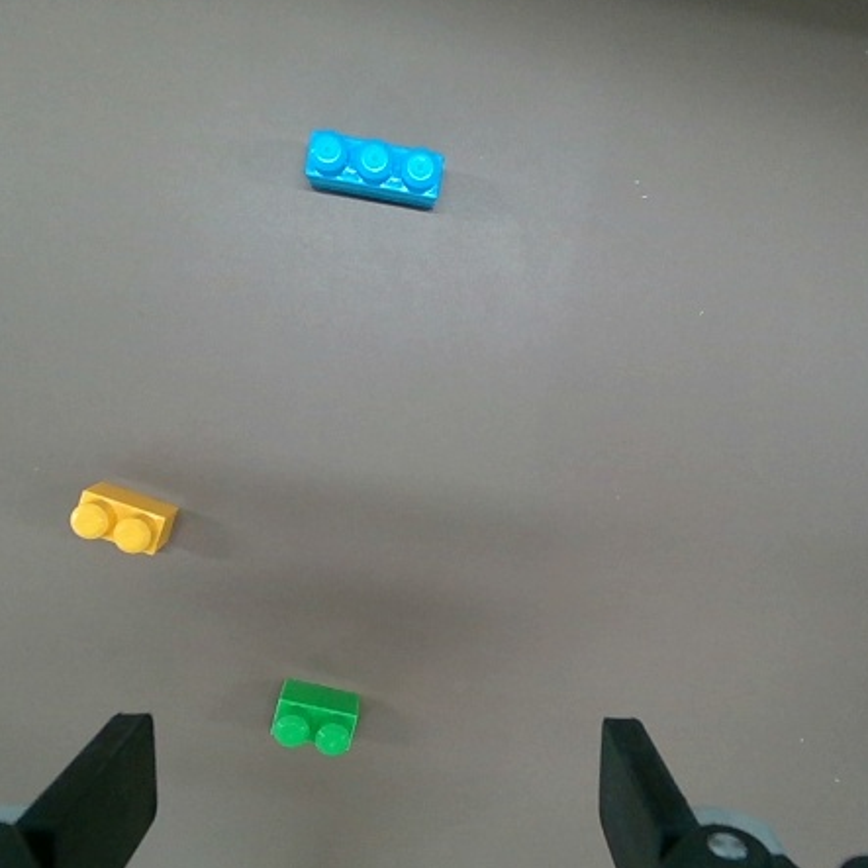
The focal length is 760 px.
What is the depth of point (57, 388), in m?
0.574
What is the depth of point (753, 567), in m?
0.638
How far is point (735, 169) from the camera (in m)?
0.589
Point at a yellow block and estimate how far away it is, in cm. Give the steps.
Pixel: (126, 520)
Edges: (79, 504), (169, 535)
Span in the image = sqrt((169 - 79)^2 + (535 - 504)^2) = 95 px
Real span ≈ 6.7 cm
Depth = focal length * real span / span in the image = 760 * 6.7 / 95 = 53.6 cm
